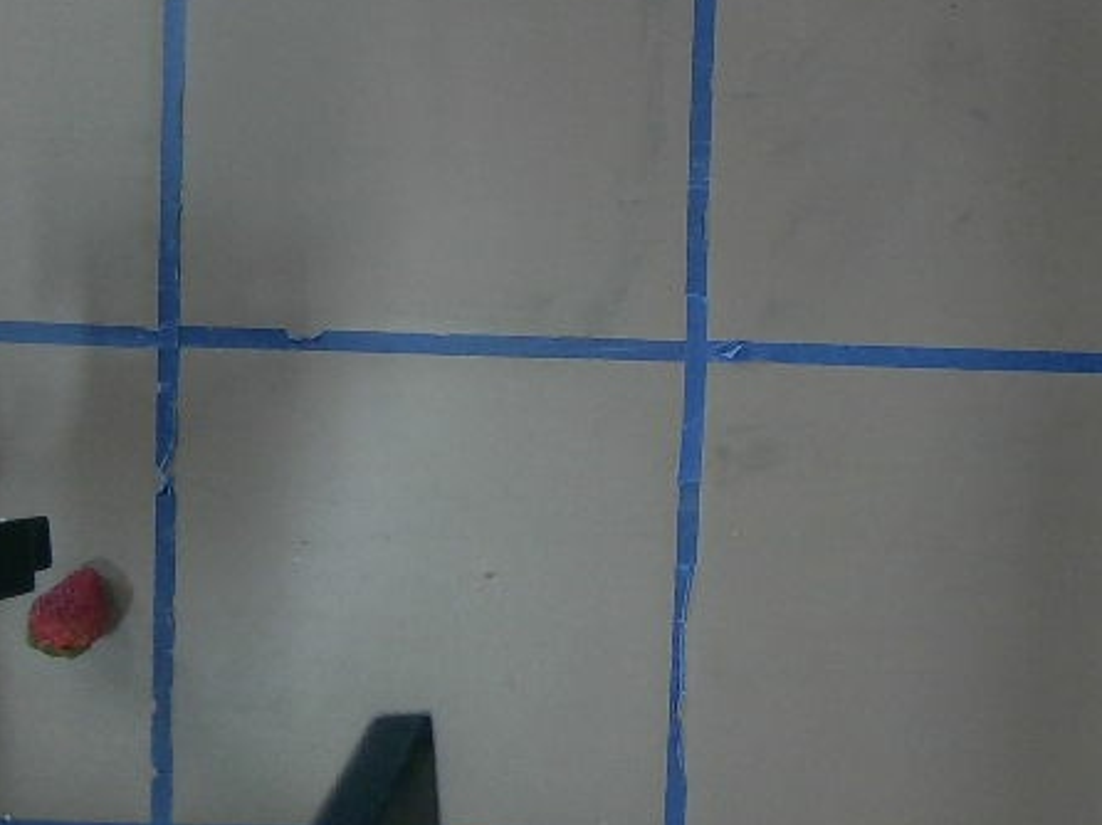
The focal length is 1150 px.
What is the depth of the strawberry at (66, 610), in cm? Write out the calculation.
Actual size ≈ 3.0 cm
Edges: (51, 590), (91, 644)
Size in pixels = √((91 - 51)² + (644 - 590)²) = 67 px
Distance = focal length × actual size / size in pixels = 1150 × 3.0 / 67 = 51.5 cm
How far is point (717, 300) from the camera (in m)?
0.530
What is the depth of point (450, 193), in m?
0.526
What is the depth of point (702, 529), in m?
0.534
